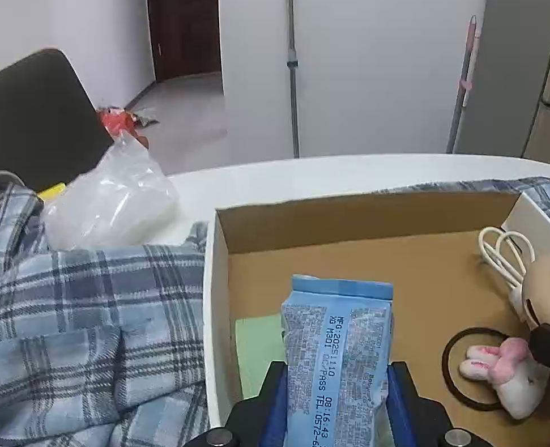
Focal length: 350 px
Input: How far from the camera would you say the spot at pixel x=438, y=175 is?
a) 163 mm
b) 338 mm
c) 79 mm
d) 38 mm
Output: b
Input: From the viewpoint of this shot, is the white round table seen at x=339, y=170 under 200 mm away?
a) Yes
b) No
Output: b
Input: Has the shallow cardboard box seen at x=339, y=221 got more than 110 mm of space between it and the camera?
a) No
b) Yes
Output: b
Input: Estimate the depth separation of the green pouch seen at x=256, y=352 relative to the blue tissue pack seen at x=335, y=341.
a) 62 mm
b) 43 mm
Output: b
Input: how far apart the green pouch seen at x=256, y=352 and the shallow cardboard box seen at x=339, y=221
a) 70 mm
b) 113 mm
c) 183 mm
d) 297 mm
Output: b
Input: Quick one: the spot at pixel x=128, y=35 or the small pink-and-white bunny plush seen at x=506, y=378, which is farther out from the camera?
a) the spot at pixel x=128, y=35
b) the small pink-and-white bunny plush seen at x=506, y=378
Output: a
